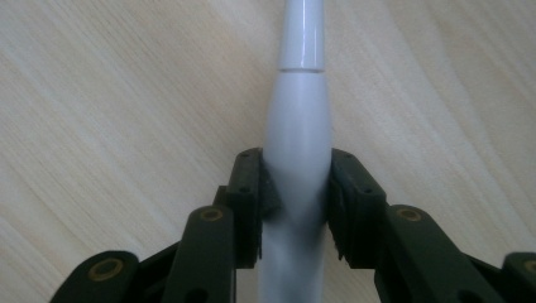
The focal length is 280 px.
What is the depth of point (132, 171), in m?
0.127
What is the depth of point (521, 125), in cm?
11.5
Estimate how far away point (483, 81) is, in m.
0.113
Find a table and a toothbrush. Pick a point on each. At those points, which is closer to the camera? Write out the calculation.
Table: pixel (114, 95), depth ≈ 12.2 cm
Toothbrush: pixel (297, 126), depth ≈ 8.3 cm
Comparison: 8.3 < 12.2
Closer: toothbrush
